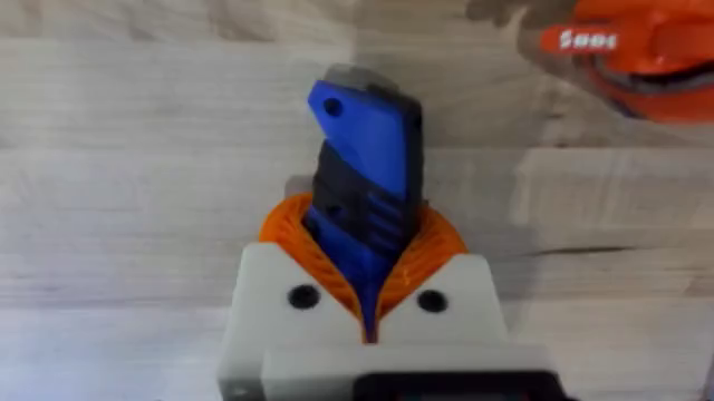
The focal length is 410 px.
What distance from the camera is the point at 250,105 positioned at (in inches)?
6.91

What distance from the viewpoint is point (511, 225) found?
20.8 cm

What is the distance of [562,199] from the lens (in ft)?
0.67

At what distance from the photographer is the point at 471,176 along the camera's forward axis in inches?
7.70

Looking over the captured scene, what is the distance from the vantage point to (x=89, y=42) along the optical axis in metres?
0.16

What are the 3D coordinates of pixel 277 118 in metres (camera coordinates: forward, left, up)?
(0.179, 0.037, 0.033)

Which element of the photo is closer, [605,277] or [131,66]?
[131,66]

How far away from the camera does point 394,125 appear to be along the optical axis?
158 mm

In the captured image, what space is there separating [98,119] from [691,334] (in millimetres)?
343

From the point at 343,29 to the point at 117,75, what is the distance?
0.10 m

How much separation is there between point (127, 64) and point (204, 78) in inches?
1.20

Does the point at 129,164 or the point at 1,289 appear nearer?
the point at 129,164

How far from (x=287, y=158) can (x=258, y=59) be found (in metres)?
0.04

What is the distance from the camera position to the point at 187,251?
0.20 metres

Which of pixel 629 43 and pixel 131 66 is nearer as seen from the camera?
pixel 629 43

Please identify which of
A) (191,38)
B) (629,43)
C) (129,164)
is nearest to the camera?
(629,43)

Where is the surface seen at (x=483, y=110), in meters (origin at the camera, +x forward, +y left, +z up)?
(0.182, -0.054, 0.038)

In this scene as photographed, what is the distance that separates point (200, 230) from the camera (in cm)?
19.9

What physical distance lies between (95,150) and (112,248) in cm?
5.1

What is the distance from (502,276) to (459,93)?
10.5cm

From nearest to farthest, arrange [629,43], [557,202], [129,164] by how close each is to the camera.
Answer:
[629,43] → [129,164] → [557,202]

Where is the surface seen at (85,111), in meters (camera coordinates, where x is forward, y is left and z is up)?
(0.173, 0.118, 0.035)

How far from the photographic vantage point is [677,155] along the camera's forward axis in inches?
7.75
